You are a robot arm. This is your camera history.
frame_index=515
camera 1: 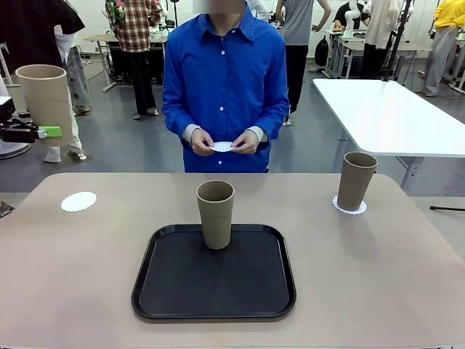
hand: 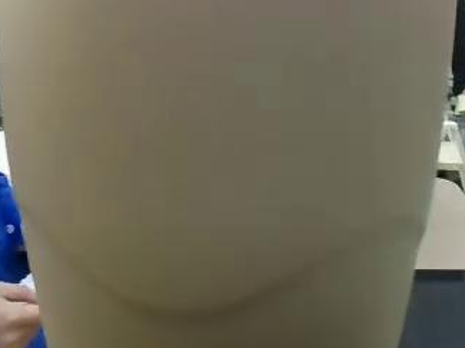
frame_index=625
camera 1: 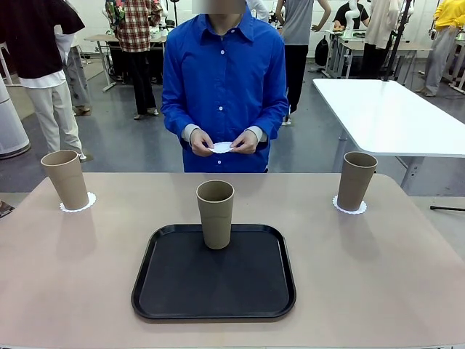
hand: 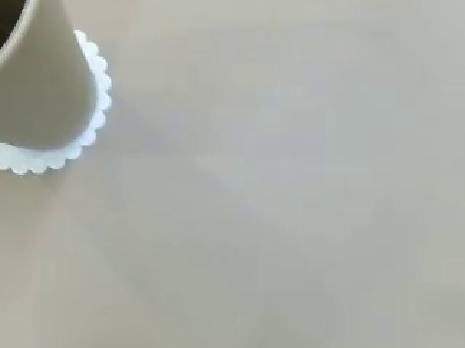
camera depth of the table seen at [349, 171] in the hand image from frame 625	0.30 meters
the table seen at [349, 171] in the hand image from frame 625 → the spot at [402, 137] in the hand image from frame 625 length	0.04 meters
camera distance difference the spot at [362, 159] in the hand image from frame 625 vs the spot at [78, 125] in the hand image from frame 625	0.04 meters
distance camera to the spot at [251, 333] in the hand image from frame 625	0.28 meters
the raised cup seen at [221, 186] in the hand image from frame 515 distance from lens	0.06 meters
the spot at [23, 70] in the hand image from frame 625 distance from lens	0.15 meters
